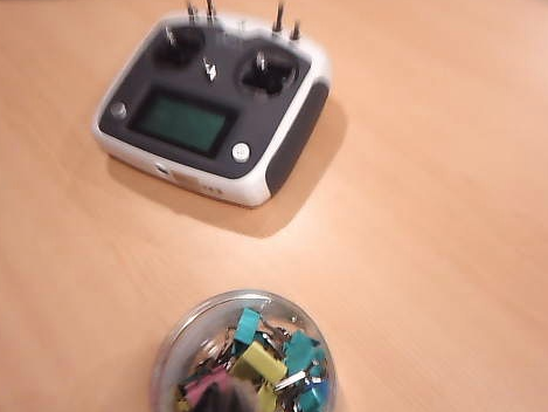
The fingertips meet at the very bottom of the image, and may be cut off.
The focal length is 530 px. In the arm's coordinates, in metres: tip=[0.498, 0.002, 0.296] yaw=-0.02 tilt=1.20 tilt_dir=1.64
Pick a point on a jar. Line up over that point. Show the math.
Jar: pixel (245, 378)
Going straight down, the gripper lands: below the image
Gap right in the image ≈ -0.052 m
Gap up in the image ≈ 0.067 m
Image right, in the arm's axes = (cos(yaw), sin(yaw)) = (cos(-0.02), sin(-0.02)) = (1.000, -0.020)
Image up, in the arm's axes = (-sin(yaw), cos(yaw)) = (0.020, 1.000)
Move = gap right * image right + gap up * image up = -0.052 * (1.000, -0.020) + 0.067 * (0.020, 1.000) = (-0.051, 0.068) m
Target = tip + move = (0.498, 0.002) + (-0.051, 0.068) = (0.447, 0.070) m
Length of the move = sqrt((-0.051)^2 + 0.068^2) = 0.085 m
Lined up to begin with (within 0.02 m)? 0.085 >= 0.02, so no
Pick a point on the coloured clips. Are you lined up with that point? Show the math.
Coloured clips: pixel (275, 358)
Going straight down, the gripper lands: below the image
Gap right in the image ≈ -0.035 m
Gap up in the image ≈ 0.076 m
Image right, in the arm's axes = (cos(yaw), sin(yaw)) = (cos(-0.02), sin(-0.02)) = (1.000, -0.020)
Image up, in the arm's axes = (-sin(yaw), cos(yaw)) = (0.020, 1.000)
Move = gap right * image right + gap up * image up = -0.035 * (1.000, -0.020) + 0.076 * (0.020, 1.000) = (-0.033, 0.077) m
Target = tip + move = (0.498, 0.002) + (-0.033, 0.077) = (0.465, 0.079) m
Length of the move = sqrt((-0.033)^2 + 0.077^2) = 0.084 m
Lined up (within 0.02 m)? 0.084 >= 0.02, so no
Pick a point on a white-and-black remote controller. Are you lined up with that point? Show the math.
White-and-black remote controller: pixel (217, 108)
Going straight down, the gripper lands: below the image
Gap right in the image ≈ -0.077 m
Gap up in the image ≈ 0.264 m
Image right, in the arm's axes = (cos(yaw), sin(yaw)) = (cos(-0.02), sin(-0.02)) = (1.000, -0.020)
Image up, in the arm's axes = (-sin(yaw), cos(yaw)) = (0.020, 1.000)
Move = gap right * image right + gap up * image up = -0.077 * (1.000, -0.020) + 0.264 * (0.020, 1.000) = (-0.072, 0.266) m
Target = tip + move = (0.498, 0.002) + (-0.072, 0.266) = (0.426, 0.268) m
Length of the move = sqrt((-0.072)^2 + 0.266^2) = 0.276 m
Lined up (within 0.02 m)? 0.276 >= 0.02, so no
